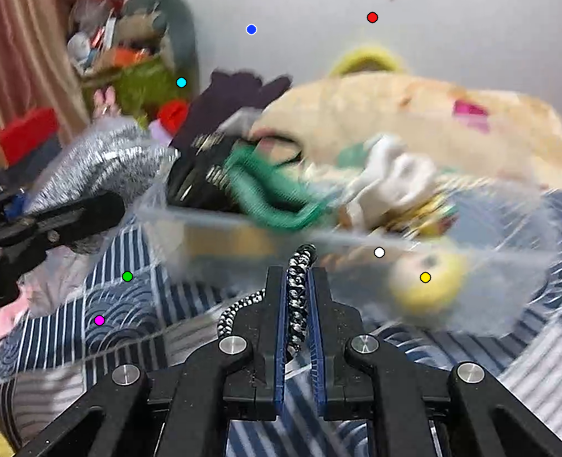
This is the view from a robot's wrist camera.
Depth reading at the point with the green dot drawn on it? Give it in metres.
0.282 m

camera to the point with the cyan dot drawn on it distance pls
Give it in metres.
1.623 m

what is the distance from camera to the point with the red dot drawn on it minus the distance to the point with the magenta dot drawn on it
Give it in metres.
0.978 m

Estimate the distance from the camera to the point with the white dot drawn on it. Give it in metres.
0.158 m

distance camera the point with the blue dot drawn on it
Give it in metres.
1.455 m

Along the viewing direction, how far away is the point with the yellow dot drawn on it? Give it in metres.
0.160 m

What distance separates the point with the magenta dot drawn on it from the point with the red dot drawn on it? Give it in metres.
1.482 m

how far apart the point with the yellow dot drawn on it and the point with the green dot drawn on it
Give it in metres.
0.242 m

